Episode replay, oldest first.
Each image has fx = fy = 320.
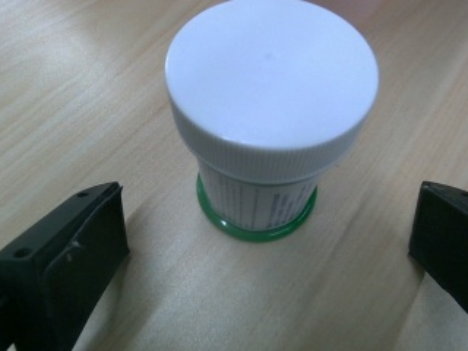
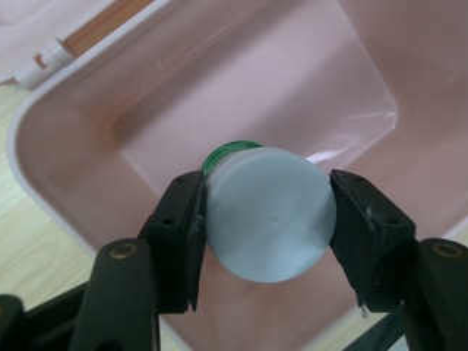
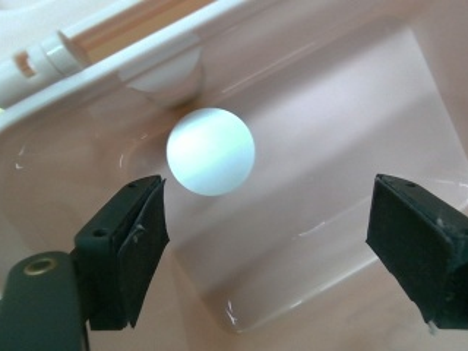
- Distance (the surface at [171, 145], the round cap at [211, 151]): 0.018 metres.
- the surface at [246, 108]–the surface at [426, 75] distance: 0.119 metres.
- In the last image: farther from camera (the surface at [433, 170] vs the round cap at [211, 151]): The surface at [433, 170].
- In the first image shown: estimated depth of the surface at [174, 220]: 0.104 metres.
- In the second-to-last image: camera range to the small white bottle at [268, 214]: 0.094 metres.
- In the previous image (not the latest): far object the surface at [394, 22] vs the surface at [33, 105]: The surface at [394, 22].
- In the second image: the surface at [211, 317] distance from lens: 0.183 metres.
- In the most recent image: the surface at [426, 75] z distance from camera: 0.202 metres.
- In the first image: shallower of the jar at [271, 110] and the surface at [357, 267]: The jar at [271, 110].
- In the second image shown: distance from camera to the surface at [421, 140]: 0.231 metres.
